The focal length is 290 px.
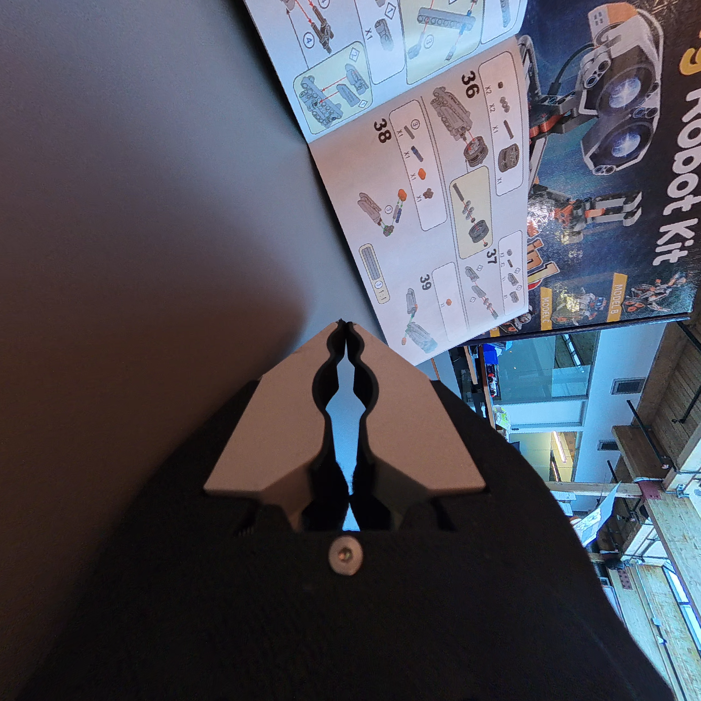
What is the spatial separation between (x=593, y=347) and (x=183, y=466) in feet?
19.897

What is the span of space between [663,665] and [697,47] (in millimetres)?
7564

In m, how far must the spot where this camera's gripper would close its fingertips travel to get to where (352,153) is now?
0.105

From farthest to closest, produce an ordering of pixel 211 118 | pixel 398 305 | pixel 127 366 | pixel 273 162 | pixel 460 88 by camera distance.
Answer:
pixel 398 305 > pixel 460 88 > pixel 273 162 > pixel 211 118 > pixel 127 366

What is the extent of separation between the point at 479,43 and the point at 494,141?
45mm

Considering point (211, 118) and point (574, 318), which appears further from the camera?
point (574, 318)

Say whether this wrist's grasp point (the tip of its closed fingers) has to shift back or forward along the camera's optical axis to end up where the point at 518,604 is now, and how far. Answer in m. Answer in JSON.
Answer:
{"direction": "back", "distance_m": 0.109}

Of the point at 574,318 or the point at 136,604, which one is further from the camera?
the point at 574,318

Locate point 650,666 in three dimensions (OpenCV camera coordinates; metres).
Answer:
(0.043, 0.045, 0.042)

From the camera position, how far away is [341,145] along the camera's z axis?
172 mm

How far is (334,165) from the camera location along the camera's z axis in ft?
0.574

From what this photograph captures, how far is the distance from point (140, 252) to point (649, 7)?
25.2cm

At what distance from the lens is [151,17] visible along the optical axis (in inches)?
3.59

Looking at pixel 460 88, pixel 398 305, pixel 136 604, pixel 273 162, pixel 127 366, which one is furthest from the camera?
pixel 398 305

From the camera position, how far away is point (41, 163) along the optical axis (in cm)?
6.2

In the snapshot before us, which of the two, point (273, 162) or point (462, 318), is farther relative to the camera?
point (462, 318)

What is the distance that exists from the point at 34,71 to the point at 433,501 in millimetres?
126

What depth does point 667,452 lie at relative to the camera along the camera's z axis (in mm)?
4250

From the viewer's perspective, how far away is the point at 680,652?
4.260 meters

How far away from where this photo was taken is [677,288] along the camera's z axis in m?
0.218

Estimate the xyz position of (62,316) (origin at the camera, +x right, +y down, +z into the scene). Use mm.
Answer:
(-60, -7, 62)

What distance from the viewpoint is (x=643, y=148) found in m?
0.174

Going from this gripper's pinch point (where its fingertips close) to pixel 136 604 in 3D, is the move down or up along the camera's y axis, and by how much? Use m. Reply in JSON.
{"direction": "down", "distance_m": 0.052}

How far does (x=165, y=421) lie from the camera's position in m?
0.077

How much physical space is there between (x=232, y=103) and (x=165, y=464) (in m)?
0.137

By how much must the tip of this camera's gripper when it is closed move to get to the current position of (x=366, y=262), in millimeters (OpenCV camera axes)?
(13, -47, 49)

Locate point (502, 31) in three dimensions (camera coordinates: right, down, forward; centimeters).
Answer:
(7.7, -16.3, 15.0)
